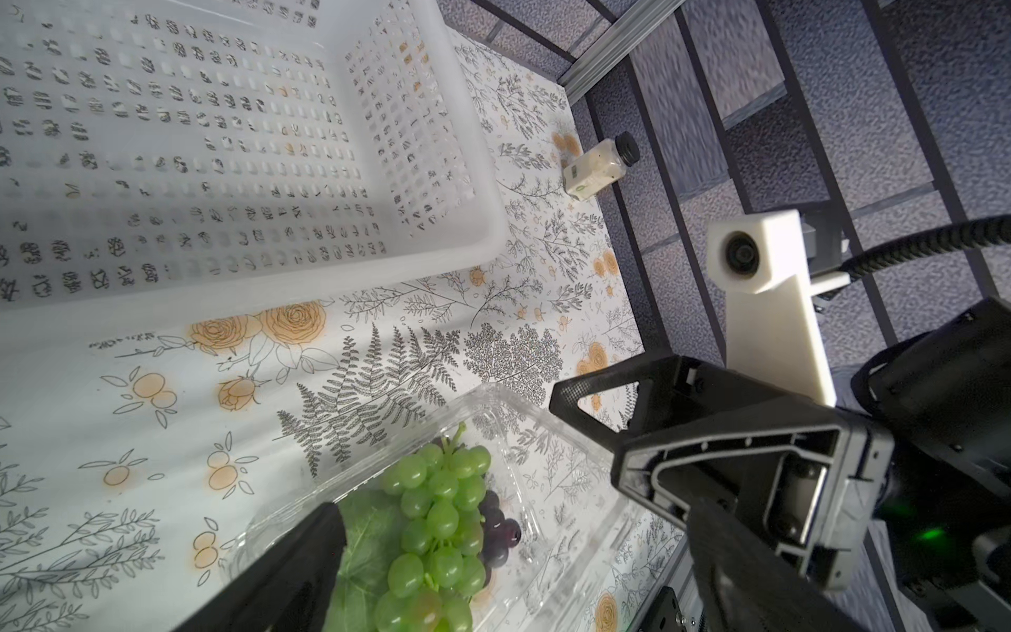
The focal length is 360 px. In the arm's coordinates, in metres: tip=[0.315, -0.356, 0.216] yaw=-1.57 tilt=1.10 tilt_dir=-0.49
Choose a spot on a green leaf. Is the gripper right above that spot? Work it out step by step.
Green leaf: at (370, 510)
Spot straight below the gripper: (304, 501)
Error right in the picture: about 0.028 m
Error up in the picture: about -0.004 m
Picture right, in the arm's axes = (cos(yaw), sin(yaw)) = (cos(-1.57), sin(-1.57)) = (0.001, -1.000)
Picture up, in the arm's axes = (-sin(yaw), cos(yaw)) = (1.000, 0.001)
Move = error right * picture right + error up * picture up = 0.028 * (0.001, -1.000) + (-0.004) * (1.000, 0.001) = (-0.004, -0.028) m
Goal = tip + move = (0.315, -0.356) + (-0.004, -0.028) = (0.311, -0.384) m
Distance to move = sqrt((-0.004)^2 + (-0.028)^2) = 0.028 m
Lined up (within 0.02 m)? 0.028 >= 0.02, so no
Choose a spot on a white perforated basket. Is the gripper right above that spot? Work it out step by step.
White perforated basket: at (244, 154)
Spot straight below the gripper: (304, 501)
Error right in the picture: about -0.087 m
Error up in the picture: about 0.205 m
Picture right, in the arm's axes = (cos(yaw), sin(yaw)) = (cos(-1.57), sin(-1.57)) = (0.001, -1.000)
Picture up, in the arm's axes = (-sin(yaw), cos(yaw)) = (1.000, 0.001)
Move = error right * picture right + error up * picture up = -0.087 * (0.001, -1.000) + 0.205 * (1.000, 0.001) = (0.205, 0.087) m
Goal = tip + move = (0.315, -0.356) + (0.205, 0.087) = (0.520, -0.269) m
Distance to move = sqrt(0.205^2 + 0.087^2) = 0.223 m
Lined up (within 0.02 m)? 0.223 >= 0.02, so no
